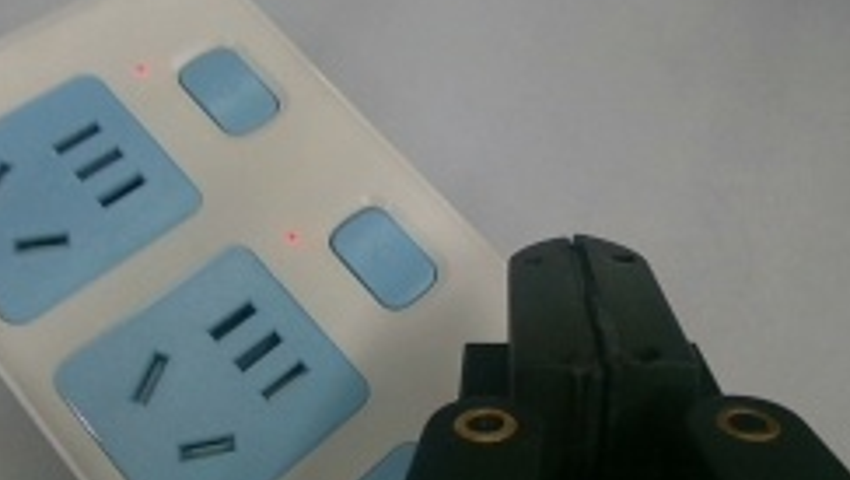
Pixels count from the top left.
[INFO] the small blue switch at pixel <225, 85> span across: 1.2 cm
